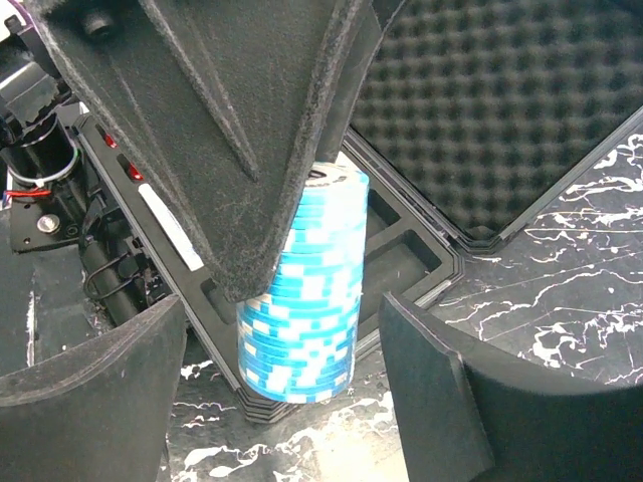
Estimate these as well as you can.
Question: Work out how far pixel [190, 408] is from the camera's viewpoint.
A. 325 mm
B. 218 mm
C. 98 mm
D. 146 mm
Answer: A

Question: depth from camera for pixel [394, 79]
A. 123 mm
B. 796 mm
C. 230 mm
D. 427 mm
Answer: D

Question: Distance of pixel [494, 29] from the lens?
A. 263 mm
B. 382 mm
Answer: B

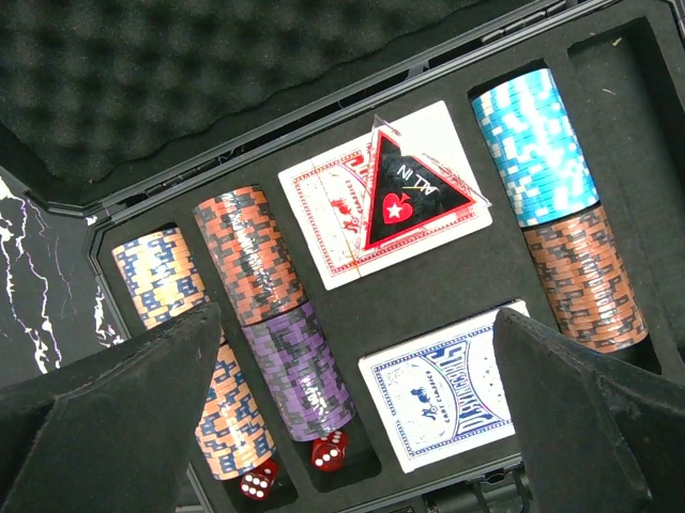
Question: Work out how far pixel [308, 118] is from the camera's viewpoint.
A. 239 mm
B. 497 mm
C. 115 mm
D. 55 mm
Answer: A

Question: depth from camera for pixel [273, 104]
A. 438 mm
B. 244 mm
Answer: B

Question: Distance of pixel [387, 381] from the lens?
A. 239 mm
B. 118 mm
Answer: A

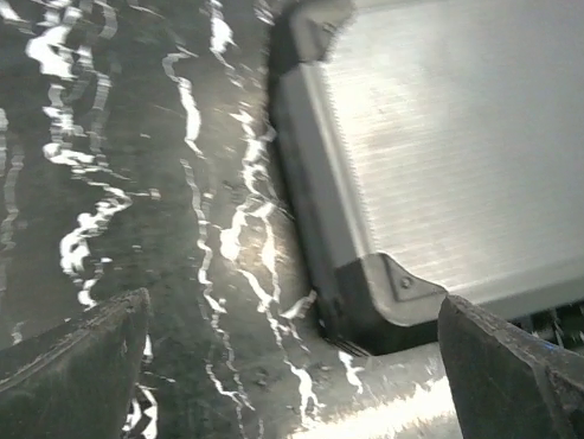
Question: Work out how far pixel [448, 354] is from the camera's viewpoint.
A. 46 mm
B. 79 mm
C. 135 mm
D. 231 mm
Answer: C

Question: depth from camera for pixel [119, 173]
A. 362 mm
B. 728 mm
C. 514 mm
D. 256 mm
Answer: A

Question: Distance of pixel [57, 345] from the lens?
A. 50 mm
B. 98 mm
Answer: B

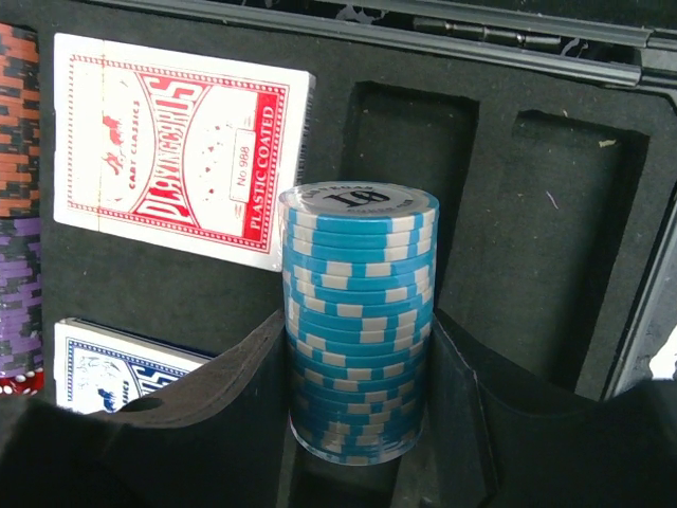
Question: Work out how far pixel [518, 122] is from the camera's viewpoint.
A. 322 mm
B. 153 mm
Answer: B

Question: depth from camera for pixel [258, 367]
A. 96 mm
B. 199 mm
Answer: A

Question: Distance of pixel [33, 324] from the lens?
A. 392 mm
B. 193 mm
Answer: B

